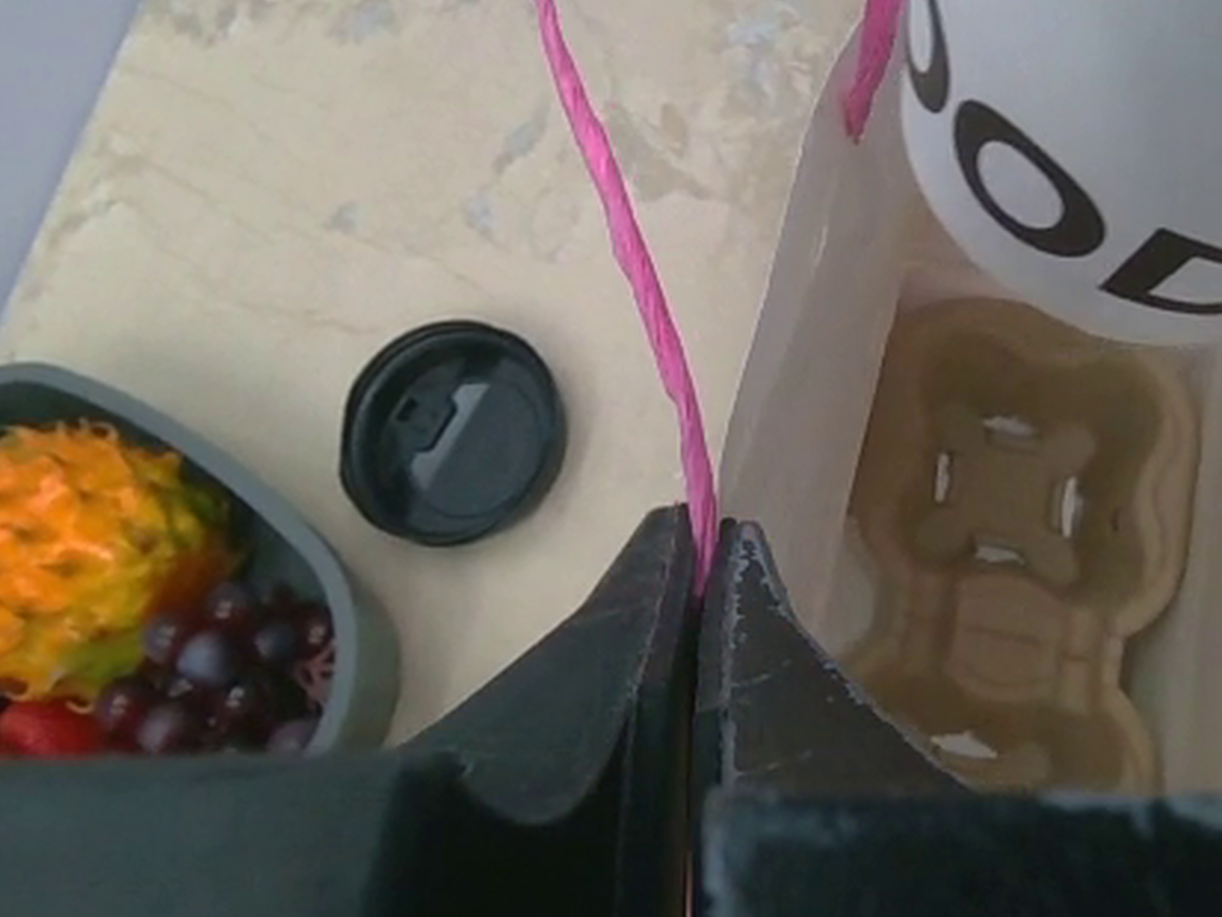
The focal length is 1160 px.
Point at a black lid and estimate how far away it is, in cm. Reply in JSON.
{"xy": [451, 451], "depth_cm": 46.6}
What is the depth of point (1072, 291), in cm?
12.4
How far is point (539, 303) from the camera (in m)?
0.50
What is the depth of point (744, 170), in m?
0.49
